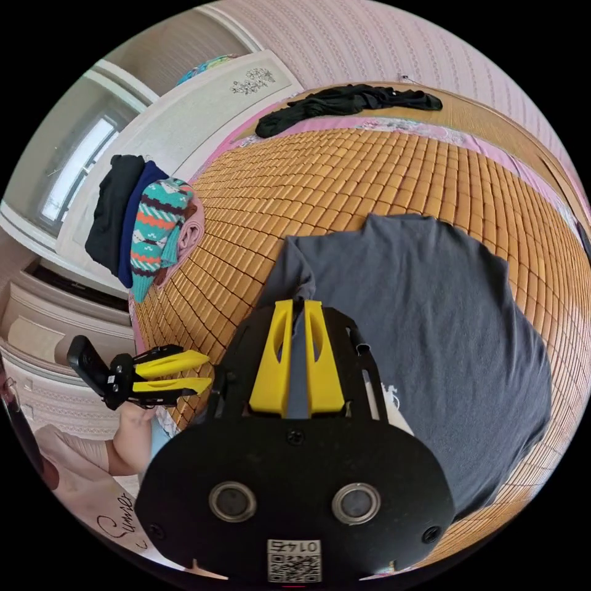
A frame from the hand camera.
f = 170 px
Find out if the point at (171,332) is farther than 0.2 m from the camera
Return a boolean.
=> true
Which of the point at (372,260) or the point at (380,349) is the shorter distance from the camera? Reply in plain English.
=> It's the point at (380,349).
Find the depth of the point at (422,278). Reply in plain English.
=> Roughly 0.155 m.
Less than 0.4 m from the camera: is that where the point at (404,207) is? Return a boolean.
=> true
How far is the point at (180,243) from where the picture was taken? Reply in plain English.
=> It's 0.351 m away.
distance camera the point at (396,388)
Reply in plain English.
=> The depth is 0.137 m.
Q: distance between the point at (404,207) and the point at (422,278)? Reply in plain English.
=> My estimate is 0.107 m.
